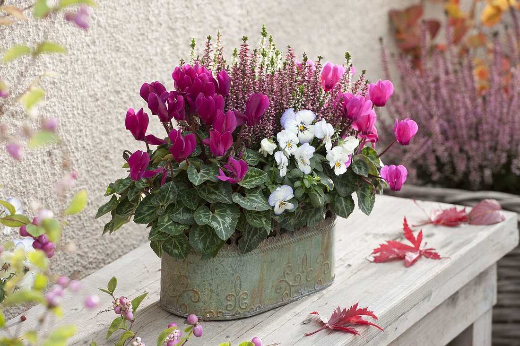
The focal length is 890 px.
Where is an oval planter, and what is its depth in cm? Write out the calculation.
Position in the image: (249, 275)
Opposite edges: (160, 298), (332, 255)
Size in the image = √((332 - 160)² + (298 - 255)²) = 177 px
True size ≈ 24.6 cm
Depth = focal length × true size / size in the image = 890 × 24.6 / 177 = 123.7 cm
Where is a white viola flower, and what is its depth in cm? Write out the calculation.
Position in the image: (301, 125)
Opposite edges: (294, 113), (310, 140)
Size in the image = √((310 - 294)² + (140 - 113)²) = 31 px
True size ≈ 4.2 cm
Depth = focal length × true size / size in the image = 890 × 4.2 / 31 = 120.6 cm
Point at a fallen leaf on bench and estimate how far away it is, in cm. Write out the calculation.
Position in the image: (345, 319)
Opposite edges: (305, 334), (375, 316)
Size in the image = √((375 - 305)² + (334 - 316)²) = 72 px
True size ≈ 10.0 cm
Depth = focal length × true size / size in the image = 890 × 10.0 / 72 = 123.6 cm
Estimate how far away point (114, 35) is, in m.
1.495
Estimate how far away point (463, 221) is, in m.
1.631
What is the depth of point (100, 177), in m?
1.517
